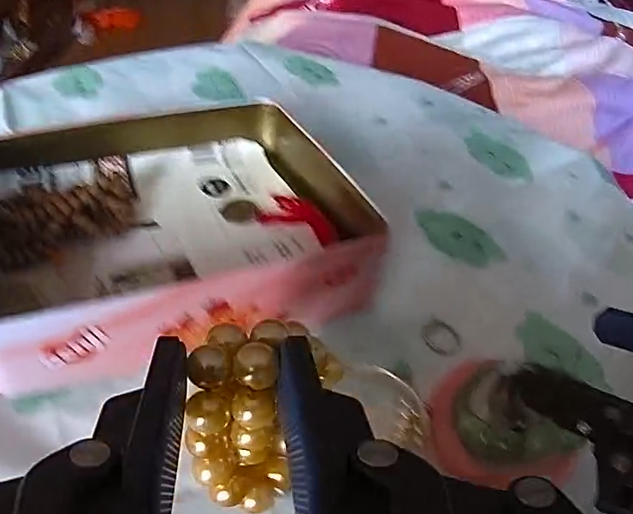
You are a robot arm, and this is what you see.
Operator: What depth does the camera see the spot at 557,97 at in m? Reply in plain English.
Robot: The z-distance from the camera to the spot at 557,97 is 0.665 meters.
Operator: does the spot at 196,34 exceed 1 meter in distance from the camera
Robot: Yes.
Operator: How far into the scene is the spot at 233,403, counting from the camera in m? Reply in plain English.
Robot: The distance between the lens and the spot at 233,403 is 0.123 meters.
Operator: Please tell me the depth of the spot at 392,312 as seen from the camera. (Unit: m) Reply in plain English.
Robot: In camera coordinates, the spot at 392,312 has a depth of 0.275 meters.
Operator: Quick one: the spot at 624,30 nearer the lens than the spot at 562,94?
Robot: No.
